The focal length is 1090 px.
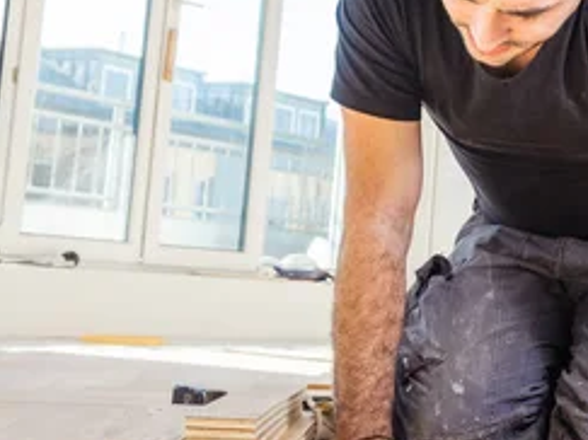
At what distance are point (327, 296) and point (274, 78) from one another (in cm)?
118

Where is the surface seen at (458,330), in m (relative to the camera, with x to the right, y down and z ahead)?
(0.28, 0.19, 1.81)

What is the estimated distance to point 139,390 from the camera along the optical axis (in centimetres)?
277

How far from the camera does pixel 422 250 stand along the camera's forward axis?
6.39m

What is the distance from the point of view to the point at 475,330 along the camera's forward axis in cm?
180

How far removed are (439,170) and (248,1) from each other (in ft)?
5.27

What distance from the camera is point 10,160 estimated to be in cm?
464

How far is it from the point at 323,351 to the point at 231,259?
0.97 meters

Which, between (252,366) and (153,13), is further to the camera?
(153,13)

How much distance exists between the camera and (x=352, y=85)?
1672 mm

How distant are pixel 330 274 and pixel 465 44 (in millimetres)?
4362

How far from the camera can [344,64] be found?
168 cm

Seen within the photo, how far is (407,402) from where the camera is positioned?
1.76 meters

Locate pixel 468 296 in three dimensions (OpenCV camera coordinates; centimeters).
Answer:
(30, 13, 185)

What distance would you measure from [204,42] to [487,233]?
3.66m

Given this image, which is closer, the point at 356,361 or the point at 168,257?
the point at 356,361

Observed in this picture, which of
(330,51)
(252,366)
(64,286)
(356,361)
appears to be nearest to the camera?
(356,361)

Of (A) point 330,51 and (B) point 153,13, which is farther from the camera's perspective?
(A) point 330,51

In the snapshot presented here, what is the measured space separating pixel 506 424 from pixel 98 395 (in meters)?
1.20

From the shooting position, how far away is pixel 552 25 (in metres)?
1.39

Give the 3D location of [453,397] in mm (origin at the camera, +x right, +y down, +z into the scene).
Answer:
(256, 286, 1725)

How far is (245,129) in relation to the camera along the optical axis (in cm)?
564

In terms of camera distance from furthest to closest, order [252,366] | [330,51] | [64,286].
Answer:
[330,51], [64,286], [252,366]
